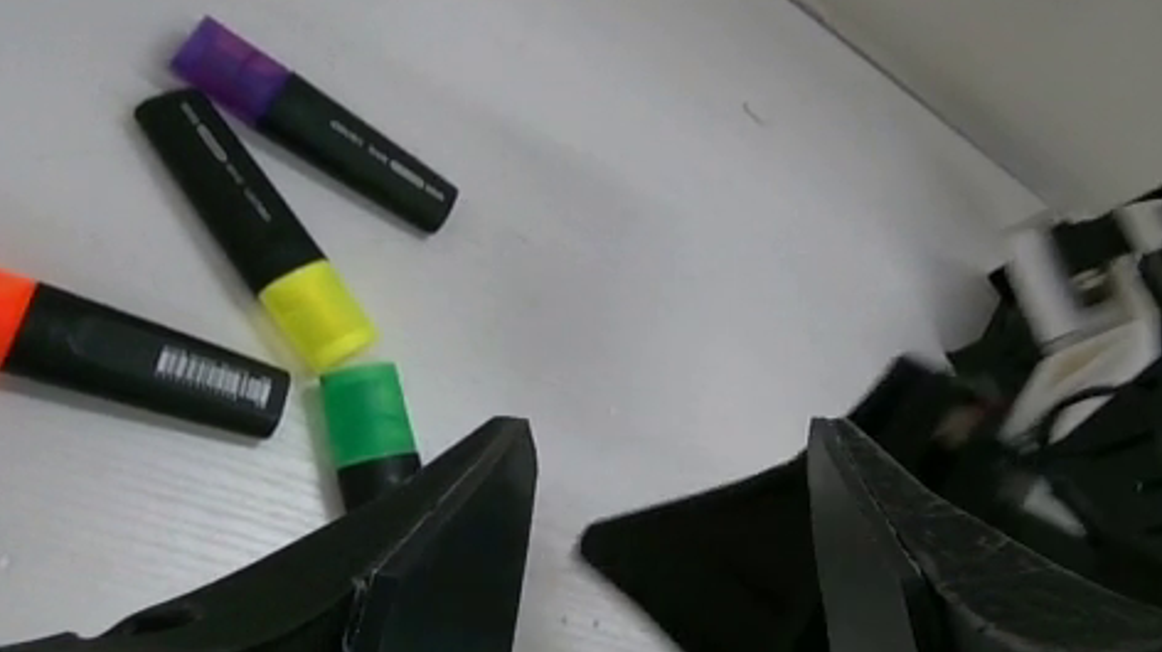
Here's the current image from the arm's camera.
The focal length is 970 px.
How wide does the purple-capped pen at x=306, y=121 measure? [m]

0.024 m

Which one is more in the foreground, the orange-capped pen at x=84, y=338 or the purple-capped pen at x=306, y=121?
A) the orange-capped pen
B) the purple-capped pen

A

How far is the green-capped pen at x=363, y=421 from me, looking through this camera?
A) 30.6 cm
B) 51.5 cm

A

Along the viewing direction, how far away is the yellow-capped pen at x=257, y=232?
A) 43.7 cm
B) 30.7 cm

B

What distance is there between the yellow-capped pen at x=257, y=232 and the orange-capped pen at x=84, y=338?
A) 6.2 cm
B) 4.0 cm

A

